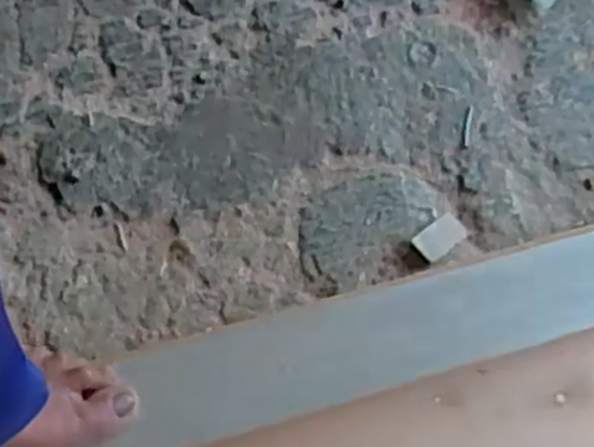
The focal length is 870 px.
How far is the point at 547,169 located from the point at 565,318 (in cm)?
20.4

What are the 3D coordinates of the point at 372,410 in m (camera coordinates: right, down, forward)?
(0.058, 0.146, 0.688)

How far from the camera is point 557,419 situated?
0.69 m

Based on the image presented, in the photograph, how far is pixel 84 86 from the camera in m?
0.84

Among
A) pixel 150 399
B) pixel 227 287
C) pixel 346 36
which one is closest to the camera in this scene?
pixel 150 399

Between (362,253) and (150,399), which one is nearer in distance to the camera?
(150,399)

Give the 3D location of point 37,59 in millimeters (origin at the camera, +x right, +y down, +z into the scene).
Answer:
(-255, -161, 833)

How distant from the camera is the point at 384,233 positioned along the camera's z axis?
2.645 ft

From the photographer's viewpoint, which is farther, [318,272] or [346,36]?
[346,36]

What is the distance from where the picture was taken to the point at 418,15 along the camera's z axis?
90.4 centimetres

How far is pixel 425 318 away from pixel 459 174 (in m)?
0.22

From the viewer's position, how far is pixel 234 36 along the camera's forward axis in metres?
0.87

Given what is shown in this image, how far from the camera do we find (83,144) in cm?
81.3

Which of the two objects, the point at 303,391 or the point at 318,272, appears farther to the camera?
the point at 318,272

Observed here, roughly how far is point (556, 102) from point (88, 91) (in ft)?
1.51

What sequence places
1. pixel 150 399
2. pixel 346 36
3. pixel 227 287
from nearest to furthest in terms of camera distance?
1. pixel 150 399
2. pixel 227 287
3. pixel 346 36

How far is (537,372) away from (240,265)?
0.27 m

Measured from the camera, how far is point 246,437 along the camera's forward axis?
673 mm

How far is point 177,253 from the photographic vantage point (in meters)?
0.79

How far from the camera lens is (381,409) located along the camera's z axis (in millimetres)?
689

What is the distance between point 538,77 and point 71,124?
0.46 metres

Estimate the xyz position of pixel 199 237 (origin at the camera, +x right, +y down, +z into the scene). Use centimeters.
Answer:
(-9.0, 1.3, 79.3)

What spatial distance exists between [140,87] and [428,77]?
285mm
